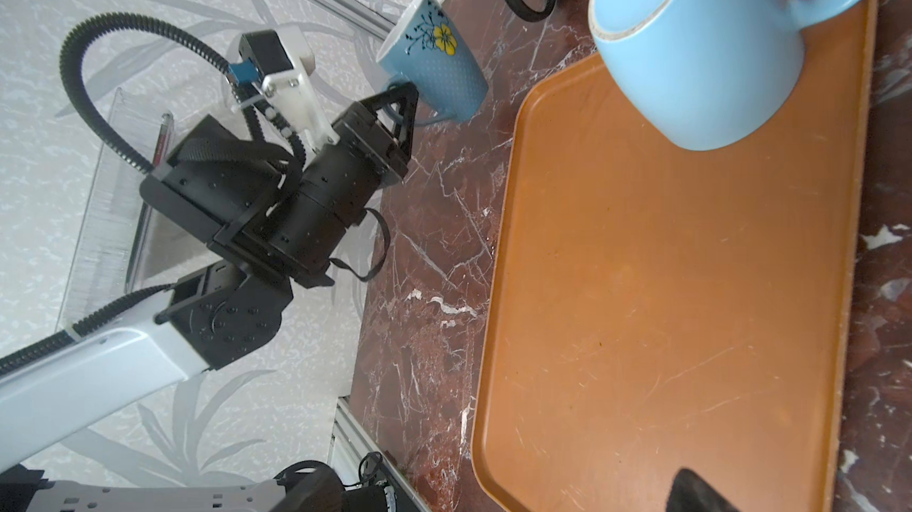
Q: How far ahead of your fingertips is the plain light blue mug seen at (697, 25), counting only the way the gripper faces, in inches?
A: 5.0 inches
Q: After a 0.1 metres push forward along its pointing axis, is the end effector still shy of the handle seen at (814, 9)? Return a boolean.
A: true
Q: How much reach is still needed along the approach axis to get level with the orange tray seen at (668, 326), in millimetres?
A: 137 millimetres
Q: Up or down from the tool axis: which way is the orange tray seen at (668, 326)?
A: down
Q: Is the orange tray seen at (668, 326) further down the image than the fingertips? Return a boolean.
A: false
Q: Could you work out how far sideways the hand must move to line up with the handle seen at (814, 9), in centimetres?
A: 16.5 centimetres to the right
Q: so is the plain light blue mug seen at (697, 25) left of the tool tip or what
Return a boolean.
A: false
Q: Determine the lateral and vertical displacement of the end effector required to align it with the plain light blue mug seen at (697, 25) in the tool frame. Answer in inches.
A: 3.6 inches to the right; 4.3 inches up
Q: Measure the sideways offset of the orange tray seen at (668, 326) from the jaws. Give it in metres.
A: 0.116 metres to the right
